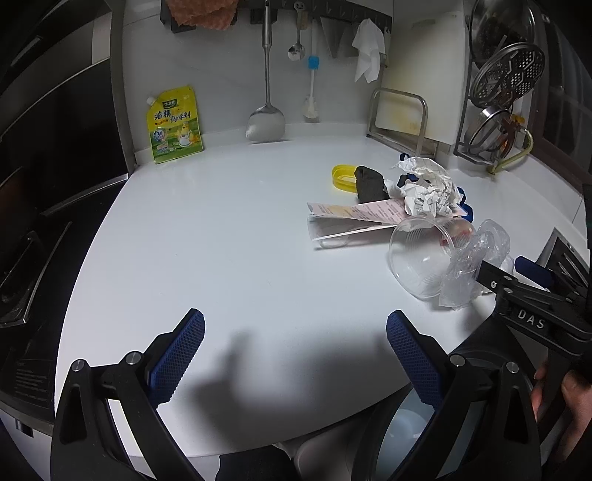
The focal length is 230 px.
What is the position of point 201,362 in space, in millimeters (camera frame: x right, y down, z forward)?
(-67, 80, 136)

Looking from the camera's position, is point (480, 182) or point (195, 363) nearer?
point (195, 363)

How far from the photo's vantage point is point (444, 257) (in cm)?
22.2

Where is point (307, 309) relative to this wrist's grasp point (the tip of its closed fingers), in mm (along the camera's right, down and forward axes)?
(9, 14, 44)

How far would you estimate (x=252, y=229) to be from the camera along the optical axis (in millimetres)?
251

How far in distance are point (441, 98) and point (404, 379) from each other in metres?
0.550

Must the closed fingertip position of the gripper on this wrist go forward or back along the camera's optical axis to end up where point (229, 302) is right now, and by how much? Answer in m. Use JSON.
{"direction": "forward", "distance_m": 0.047}

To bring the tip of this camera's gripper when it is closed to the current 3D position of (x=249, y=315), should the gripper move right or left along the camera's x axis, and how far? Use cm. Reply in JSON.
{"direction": "left", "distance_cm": 3.6}

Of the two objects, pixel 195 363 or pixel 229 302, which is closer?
pixel 195 363

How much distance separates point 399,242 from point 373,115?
534 mm

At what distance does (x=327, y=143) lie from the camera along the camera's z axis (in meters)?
0.532

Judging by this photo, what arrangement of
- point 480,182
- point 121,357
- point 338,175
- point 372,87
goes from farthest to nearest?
point 372,87 → point 480,182 → point 338,175 → point 121,357

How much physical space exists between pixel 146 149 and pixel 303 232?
0.476 metres

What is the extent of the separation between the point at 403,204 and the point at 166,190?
1.181 ft

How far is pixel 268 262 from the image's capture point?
212 millimetres

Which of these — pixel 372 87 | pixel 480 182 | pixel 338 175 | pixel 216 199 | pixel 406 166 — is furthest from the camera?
pixel 372 87

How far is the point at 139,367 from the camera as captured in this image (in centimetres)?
5.9

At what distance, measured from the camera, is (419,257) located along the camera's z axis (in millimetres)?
221

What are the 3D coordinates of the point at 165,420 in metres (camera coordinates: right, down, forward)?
(-0.085, 0.113, 0.098)

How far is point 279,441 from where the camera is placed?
0.323 feet

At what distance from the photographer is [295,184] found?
340 mm

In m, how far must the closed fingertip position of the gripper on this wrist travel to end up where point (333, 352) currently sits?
0.050

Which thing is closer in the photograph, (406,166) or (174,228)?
(406,166)

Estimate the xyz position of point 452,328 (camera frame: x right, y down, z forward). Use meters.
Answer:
(0.136, 0.070, 0.155)

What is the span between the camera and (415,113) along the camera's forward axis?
1.411 feet

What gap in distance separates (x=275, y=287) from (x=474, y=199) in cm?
43.8
